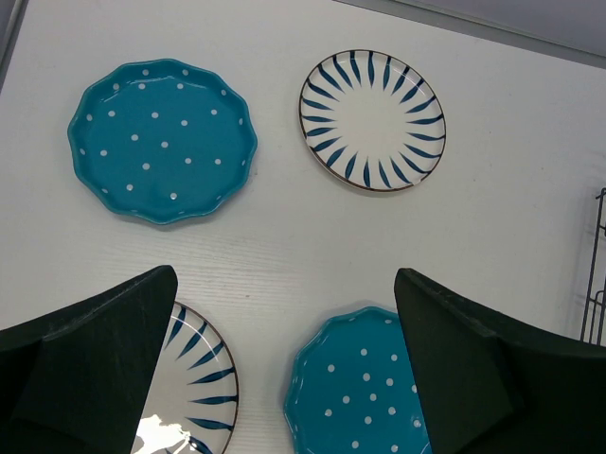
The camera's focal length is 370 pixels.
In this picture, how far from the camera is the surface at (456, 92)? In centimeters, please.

53.6 cm

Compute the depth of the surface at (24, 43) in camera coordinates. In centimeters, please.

42.2 cm

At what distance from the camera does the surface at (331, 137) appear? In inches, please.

18.4 in

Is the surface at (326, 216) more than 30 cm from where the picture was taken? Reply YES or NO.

YES

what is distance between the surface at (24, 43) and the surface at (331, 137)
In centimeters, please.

37.4 cm

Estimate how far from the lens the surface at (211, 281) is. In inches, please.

15.9 in

